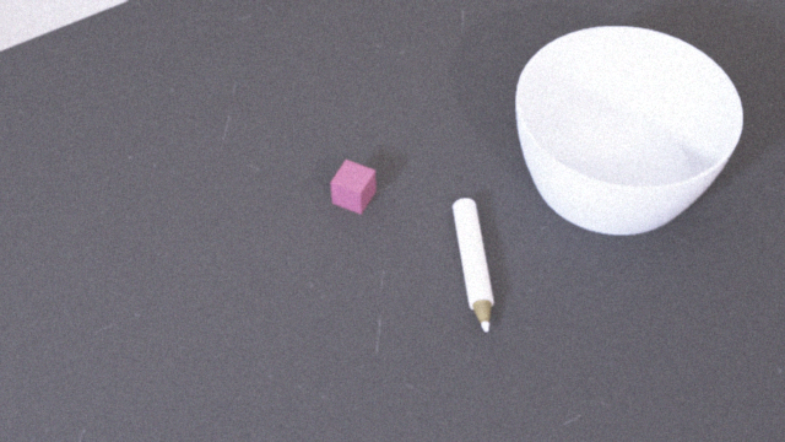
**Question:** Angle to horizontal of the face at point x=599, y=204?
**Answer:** 79 deg

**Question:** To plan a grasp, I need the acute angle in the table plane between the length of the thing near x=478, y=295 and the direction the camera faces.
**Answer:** 5 deg

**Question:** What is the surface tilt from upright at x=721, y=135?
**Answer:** 13 deg

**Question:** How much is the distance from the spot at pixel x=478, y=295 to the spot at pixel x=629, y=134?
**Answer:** 0.18 m

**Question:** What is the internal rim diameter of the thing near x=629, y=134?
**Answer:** 0.13 m

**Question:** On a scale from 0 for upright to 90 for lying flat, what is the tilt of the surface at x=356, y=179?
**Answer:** 90 deg

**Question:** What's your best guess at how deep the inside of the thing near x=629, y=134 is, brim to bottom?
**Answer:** 0.06 m

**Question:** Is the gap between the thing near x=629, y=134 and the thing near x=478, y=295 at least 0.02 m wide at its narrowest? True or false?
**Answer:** True

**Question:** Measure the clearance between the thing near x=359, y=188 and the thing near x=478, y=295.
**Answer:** 0.05 m

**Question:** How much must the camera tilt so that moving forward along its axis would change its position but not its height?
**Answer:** 53 deg

